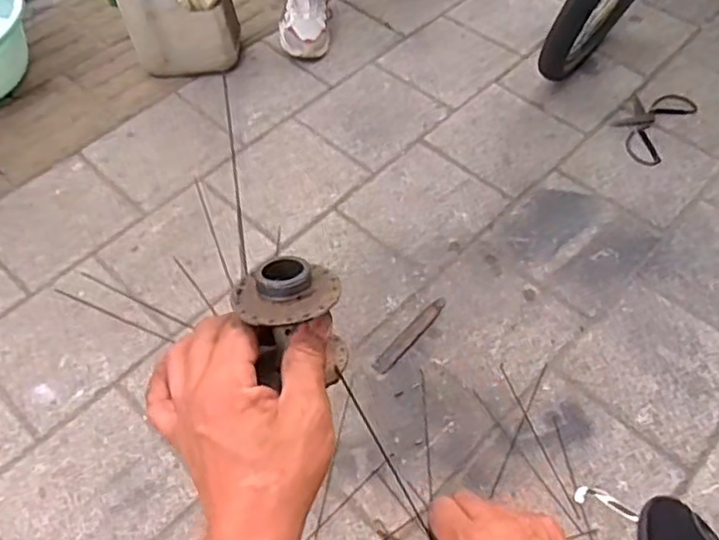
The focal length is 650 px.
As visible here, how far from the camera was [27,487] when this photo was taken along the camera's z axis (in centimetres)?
96.6

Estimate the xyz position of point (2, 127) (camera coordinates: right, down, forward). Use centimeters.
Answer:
(-75.7, -30.3, 139.4)

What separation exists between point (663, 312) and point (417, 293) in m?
0.419

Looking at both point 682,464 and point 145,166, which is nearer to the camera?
point 682,464

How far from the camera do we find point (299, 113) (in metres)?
1.394

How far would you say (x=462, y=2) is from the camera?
1.572 m

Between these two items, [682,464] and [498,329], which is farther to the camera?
[498,329]

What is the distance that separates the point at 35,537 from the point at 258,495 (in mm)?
745

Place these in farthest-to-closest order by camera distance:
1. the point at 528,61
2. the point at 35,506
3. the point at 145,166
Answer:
the point at 528,61, the point at 145,166, the point at 35,506

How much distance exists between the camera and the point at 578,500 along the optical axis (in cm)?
94.4

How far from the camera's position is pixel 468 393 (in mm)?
1033

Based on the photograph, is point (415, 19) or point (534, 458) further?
point (415, 19)

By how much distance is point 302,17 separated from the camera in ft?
4.760

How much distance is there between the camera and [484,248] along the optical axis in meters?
1.195

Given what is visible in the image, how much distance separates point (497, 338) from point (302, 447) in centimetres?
77.4

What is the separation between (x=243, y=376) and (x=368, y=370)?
69.7 cm

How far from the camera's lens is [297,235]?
1.218 metres

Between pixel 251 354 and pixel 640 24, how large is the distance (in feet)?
4.800

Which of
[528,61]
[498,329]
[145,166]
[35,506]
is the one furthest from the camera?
[528,61]

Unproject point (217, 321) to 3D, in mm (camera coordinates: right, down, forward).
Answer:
(-89, 32, 408)

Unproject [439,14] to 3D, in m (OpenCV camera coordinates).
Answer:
(0.192, -0.616, 1.558)

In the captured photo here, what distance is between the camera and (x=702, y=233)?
1187 millimetres

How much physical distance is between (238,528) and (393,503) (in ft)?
2.087
